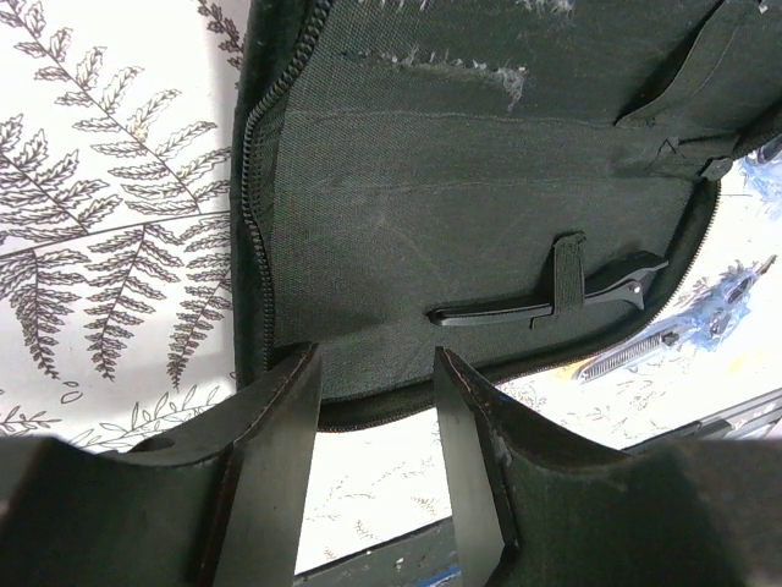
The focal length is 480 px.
### Relative to my gripper, is the strap at (715, 37) on the left or the right?
Right

### Is it a move to the right to line the TCP up with the black pouch at (455, 164)?
Yes

### How far in front of the end effector tip, along its axis, is the black pouch at (455, 164)? No need to be exact.
Around 4 centimetres

### Along the gripper's pointing direction, would the strap at (715, 37) lie beyond a 4 centimetres advance?
Yes

